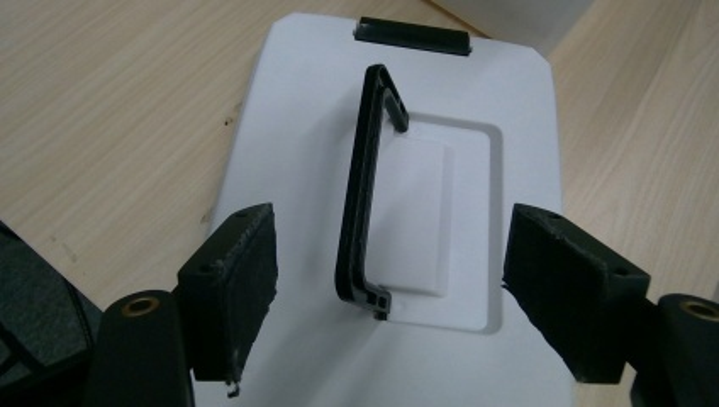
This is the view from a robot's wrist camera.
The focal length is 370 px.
- What distance separates the spot at pixel column 222, row 202 from the camera?
- approximately 182 millimetres
- Figure out whether the spot at pixel column 124, row 262 or the spot at pixel column 682, row 199 is nearer the camera.
- the spot at pixel column 124, row 262
- Work out how far the spot at pixel column 562, row 114 is from the camera's viewpoint.
- approximately 241 millimetres
- hey which is further back, the spot at pixel column 450, row 214 or the spot at pixel column 626, row 72
- the spot at pixel column 626, row 72
- Distance from the spot at pixel column 450, row 214 to the spot at pixel column 222, row 202?
- approximately 114 millimetres
- Camera distance of the spot at pixel column 124, row 292?
- approximately 189 millimetres
- How distant is the spot at pixel column 124, row 262 from the spot at pixel column 682, row 199?
- approximately 328 millimetres
